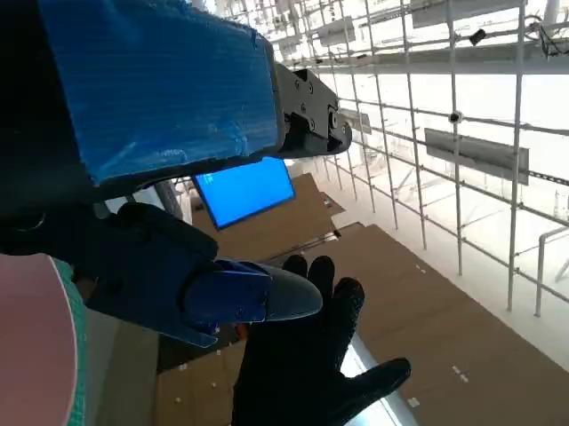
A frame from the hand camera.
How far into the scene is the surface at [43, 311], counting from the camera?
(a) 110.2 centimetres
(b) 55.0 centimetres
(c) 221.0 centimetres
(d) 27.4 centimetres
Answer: (d) 27.4 centimetres
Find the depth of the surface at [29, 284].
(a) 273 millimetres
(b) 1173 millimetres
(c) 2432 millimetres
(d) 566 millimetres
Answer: (a) 273 millimetres
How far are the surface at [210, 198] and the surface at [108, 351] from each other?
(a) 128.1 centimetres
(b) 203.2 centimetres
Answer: (a) 128.1 centimetres
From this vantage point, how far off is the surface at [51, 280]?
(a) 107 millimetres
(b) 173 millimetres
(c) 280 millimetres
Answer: (c) 280 millimetres
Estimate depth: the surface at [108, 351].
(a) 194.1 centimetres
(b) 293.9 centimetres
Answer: (a) 194.1 centimetres
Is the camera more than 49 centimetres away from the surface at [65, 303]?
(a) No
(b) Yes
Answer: (a) No
